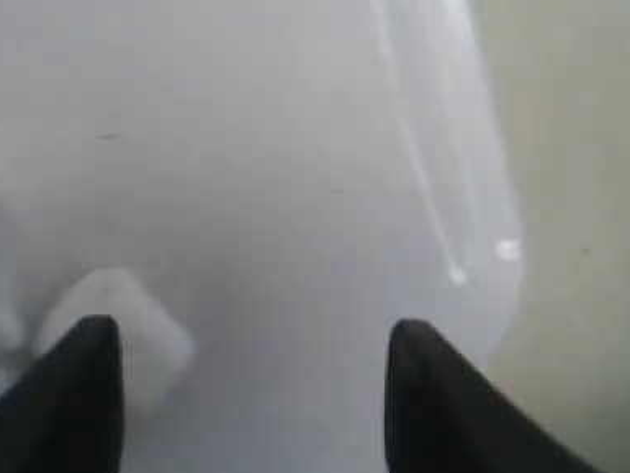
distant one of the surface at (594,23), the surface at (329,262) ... The surface at (594,23)
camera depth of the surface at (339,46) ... 23.9cm
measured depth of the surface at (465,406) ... 9.4cm
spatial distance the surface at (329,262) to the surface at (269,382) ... 4.0cm
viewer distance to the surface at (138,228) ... 18.1cm
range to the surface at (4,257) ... 15.5cm
